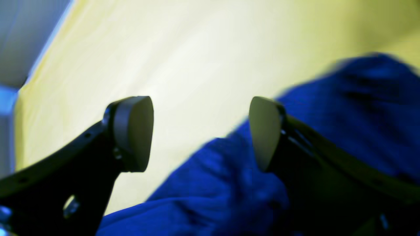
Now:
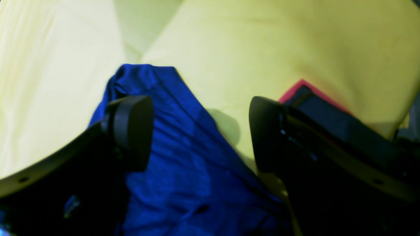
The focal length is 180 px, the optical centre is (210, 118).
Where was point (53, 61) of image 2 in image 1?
[208, 25]
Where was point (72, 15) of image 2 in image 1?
out of view
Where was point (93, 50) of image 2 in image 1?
[275, 27]
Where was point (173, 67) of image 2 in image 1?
out of view
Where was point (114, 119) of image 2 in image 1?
on the gripper
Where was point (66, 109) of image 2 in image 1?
[212, 85]
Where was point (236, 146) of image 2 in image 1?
out of view
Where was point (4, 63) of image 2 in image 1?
[139, 11]
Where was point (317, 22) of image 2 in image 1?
out of view
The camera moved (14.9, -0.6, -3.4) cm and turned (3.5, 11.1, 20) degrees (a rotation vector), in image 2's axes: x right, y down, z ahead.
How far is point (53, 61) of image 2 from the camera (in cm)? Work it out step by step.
Same point in image 1: (208, 25)
Lens distortion: small
With the camera's turn undone = (208, 25) rotated by (-3.5, -11.1, -20) degrees = (143, 47)
Disparity in x = 143 - 53 = 90 px
Pixels from centre = 143 - 210 = -67 px
Depth = (focal length * move right - pixels from centre * move ahead) / disparity = (180 * 14.9 - (-67) * (-3.4)) / 90 = (2682 - 227.8) / 90 = 2454.2 / 90 = 27.3 cm
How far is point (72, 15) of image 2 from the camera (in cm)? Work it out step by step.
Same point in image 1: out of view, so can't triangulate
Estimated depth: about 25.9 cm
